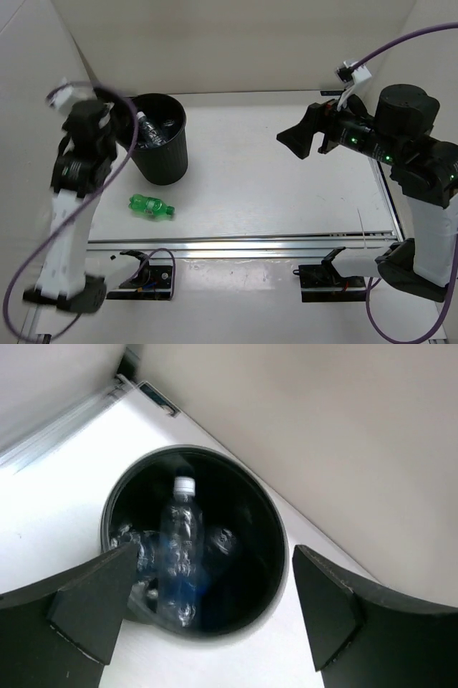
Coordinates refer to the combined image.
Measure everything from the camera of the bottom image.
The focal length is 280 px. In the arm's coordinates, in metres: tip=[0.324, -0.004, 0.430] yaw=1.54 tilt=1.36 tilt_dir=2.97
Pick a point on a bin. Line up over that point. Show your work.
Bin: at (283, 559)
Spot straight below the gripper: (85, 616)
Gap right in the picture ≈ 0.190 m
Gap up in the picture ≈ 0.062 m
Picture right, in the arm's axes = (cos(yaw), sin(yaw)) = (cos(1.54), sin(1.54)) = (0.031, 1.000)
Picture up, in the arm's axes = (-sin(yaw), cos(yaw)) = (-1.000, 0.031)
Move = gap right × picture right + gap up × picture up = 0.190 × (0.031, 1.000) + 0.062 × (-1.000, 0.031) = (-0.056, 0.192) m
Target = tip + move = (0.324, -0.004) + (-0.056, 0.192) = (0.268, 0.188) m
Length of the move = √((-0.056)² + 0.192²) = 0.200 m
Lined up before the move (within 0.02 m)? 0.200 ≥ 0.02, so no
